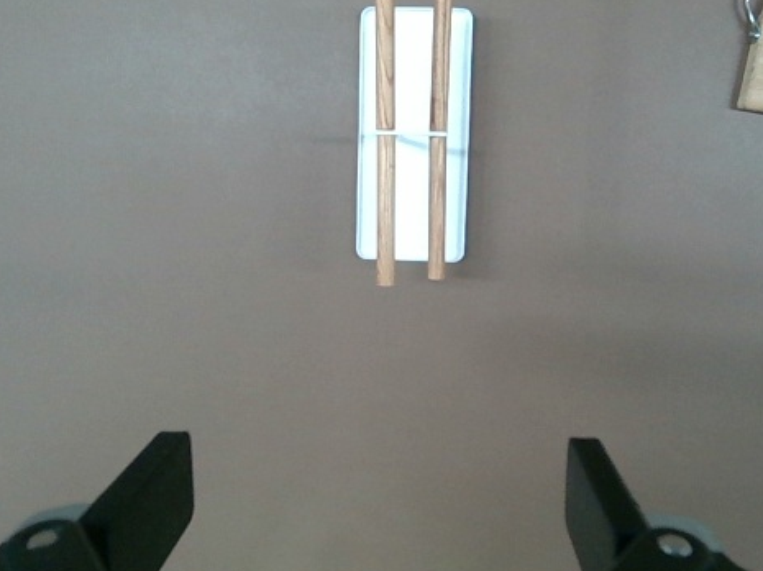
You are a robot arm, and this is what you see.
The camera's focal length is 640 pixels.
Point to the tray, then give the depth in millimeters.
(411, 184), 562 millimeters
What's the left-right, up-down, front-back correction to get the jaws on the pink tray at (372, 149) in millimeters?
No pink tray in view, so I can't say.
